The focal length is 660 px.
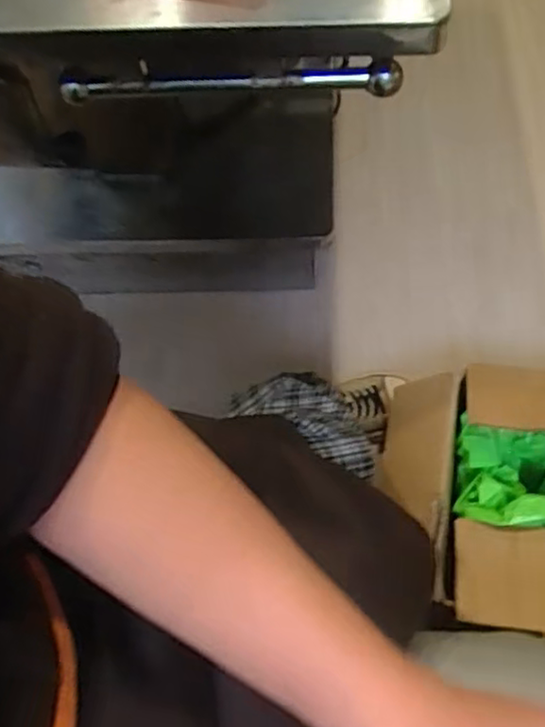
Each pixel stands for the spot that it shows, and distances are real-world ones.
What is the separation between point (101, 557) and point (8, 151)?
1.497ft

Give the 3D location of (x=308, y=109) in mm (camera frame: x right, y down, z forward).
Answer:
(61, -439, 1111)

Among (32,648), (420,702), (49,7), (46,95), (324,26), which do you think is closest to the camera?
(420,702)

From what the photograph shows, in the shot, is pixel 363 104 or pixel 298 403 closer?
pixel 298 403

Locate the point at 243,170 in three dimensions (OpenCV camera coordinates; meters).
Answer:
(-0.045, -0.294, 0.994)

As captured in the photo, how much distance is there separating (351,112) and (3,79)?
78.5 cm

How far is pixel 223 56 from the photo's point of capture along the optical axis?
476mm

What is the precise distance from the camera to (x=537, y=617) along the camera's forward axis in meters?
0.691

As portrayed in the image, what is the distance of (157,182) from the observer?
1042 millimetres

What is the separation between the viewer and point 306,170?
99.3 centimetres

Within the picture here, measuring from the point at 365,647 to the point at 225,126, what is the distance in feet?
2.886

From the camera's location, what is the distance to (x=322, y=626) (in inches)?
11.85

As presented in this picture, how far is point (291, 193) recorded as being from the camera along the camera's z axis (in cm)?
98.7

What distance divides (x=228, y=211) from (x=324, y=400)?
42.8 centimetres

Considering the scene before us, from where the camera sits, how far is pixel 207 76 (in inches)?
20.09

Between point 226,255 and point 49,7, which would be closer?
point 49,7

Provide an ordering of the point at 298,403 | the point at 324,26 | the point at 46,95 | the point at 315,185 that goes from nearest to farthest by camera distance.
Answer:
the point at 324,26, the point at 46,95, the point at 298,403, the point at 315,185

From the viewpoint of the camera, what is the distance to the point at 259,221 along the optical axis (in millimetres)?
977

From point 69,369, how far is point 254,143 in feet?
2.488

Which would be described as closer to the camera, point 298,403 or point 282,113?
point 298,403

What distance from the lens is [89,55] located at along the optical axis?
18.49 inches

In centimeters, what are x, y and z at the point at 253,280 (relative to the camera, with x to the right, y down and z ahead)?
(-3.1, -14.1, 111.6)

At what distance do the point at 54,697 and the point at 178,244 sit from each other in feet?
2.375
